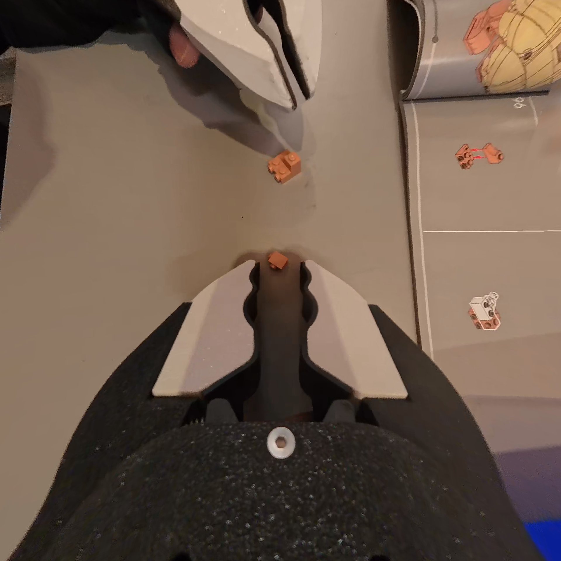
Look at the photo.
Please report the distance between the lens and pixel [52, 223]. I need it in mm. Tell me briefly.
Roughly 169 mm from the viewpoint.
the depth at pixel [144, 96], in mm? Tell me briefly.
Around 183 mm.
I wonder if pixel [424, 456] is further away from the camera than pixel [529, 222].
nope
What's the depth of pixel [47, 242] in this frame, in mm? Tell me briefly.
Estimated at 167 mm.
